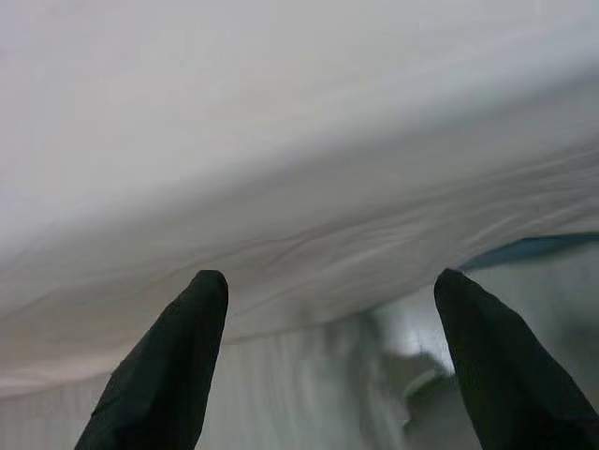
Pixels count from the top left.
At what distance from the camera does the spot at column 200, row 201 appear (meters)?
That's 0.16m.

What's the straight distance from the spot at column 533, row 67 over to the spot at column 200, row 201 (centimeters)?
13cm

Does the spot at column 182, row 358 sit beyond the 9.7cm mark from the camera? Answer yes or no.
no

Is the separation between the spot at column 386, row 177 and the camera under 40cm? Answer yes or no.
yes

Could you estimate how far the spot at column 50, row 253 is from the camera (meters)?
Depth: 0.18m.

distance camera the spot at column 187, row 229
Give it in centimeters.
Its depth is about 17cm.

